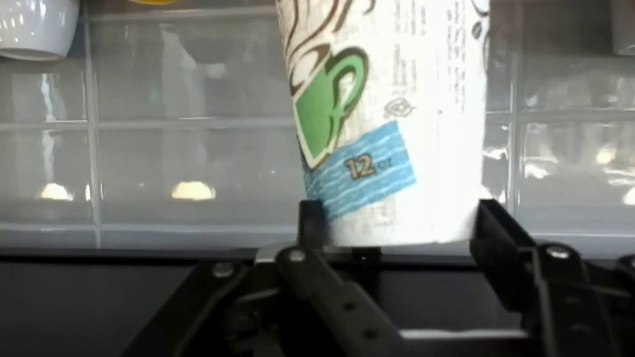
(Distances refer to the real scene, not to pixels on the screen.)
[request] How much distance lies between pixel column 609, row 13 and pixel column 535, row 314, point to point?
[reply] Estimated: 39.6 cm.
[request] Please compare pixel column 6, row 134 and pixel column 609, row 13 and say which is nearer to the camera.
[reply] Pixel column 609, row 13 is in front.
[request] Between pixel column 535, row 314 and pixel column 89, row 120, which is at greater depth?
[reply] Pixel column 89, row 120, it's more distant.
[request] So is pixel column 268, row 243 further from the camera than 110 cm, would you say?
[reply] no
[request] I want to know how far pixel column 138, row 238 is from the camera.
[reply] Around 47.8 cm.
[request] How far does pixel column 32, row 101 lie from the point of view of this shot?
[reply] Estimated at 46.8 cm.
[request] Estimate how far pixel column 6, row 134 lies from pixel column 138, row 238 in the physical scene.
[reply] Just about 17.0 cm.
